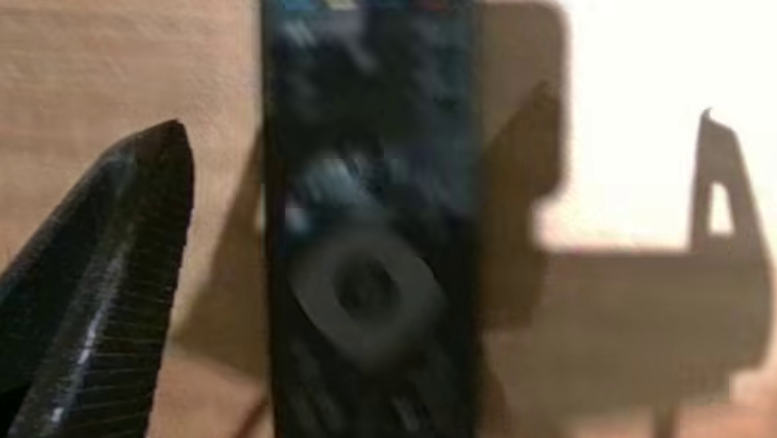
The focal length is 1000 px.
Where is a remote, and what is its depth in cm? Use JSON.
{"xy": [370, 139], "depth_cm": 21.3}
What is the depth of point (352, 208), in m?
0.216
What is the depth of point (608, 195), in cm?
23.1
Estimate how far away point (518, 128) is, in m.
0.232
